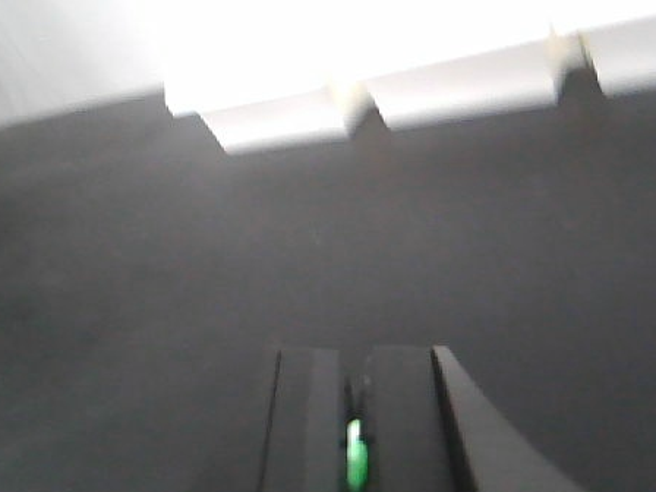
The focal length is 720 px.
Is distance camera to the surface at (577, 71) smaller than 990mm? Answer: Yes.
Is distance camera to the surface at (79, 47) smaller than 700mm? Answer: No.
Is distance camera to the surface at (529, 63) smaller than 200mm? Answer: No.
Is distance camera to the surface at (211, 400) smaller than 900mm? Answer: Yes.
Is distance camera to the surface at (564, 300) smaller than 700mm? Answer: Yes.
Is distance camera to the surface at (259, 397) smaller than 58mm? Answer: No.
